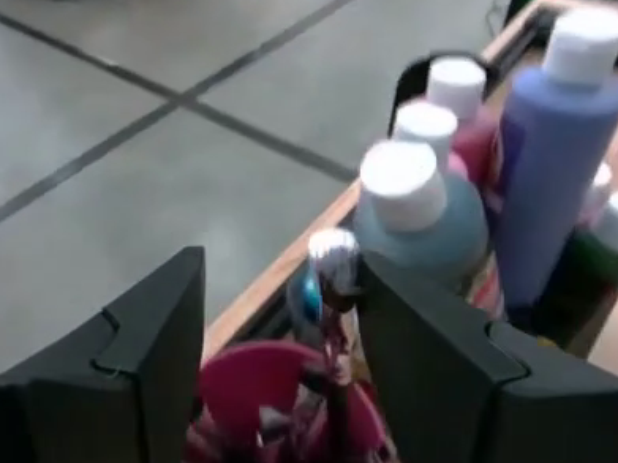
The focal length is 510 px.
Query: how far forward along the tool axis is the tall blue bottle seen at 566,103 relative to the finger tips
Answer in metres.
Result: I'd say 0.131 metres.
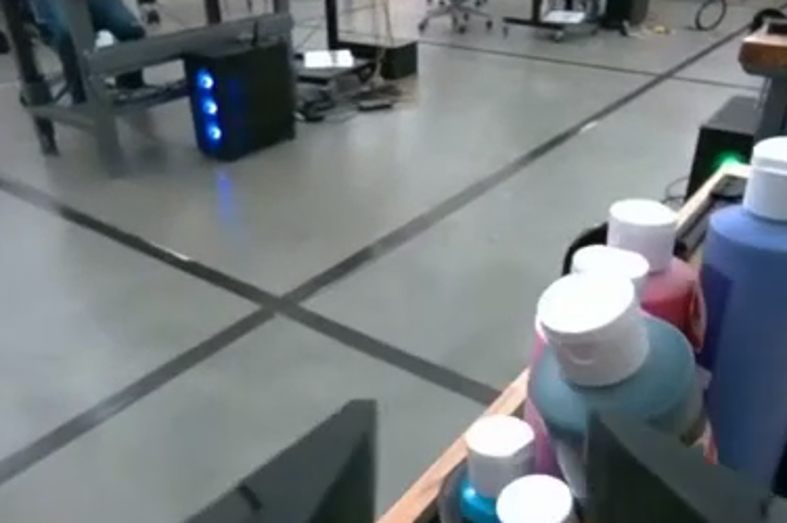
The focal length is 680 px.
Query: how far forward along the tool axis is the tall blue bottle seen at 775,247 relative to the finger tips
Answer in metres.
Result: I'd say 0.144 metres.
